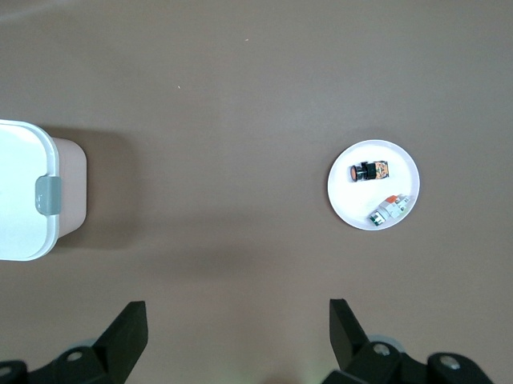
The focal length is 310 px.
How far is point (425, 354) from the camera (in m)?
0.682
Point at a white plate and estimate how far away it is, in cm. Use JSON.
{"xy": [355, 200], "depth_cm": 64.4}
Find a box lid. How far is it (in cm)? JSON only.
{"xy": [29, 155], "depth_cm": 50.3}
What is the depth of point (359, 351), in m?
0.109
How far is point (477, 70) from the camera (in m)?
0.612
